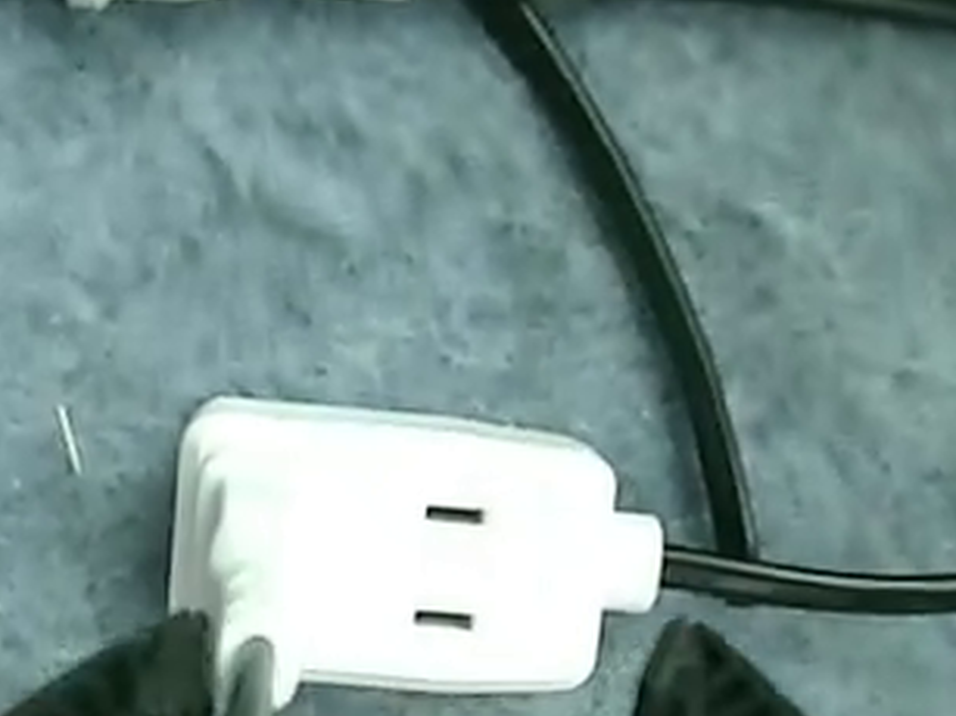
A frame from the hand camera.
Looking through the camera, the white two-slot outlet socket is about 15.6 cm away.
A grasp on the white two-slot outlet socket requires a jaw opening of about 3.1 cm.
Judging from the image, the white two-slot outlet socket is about 5.7 cm long.
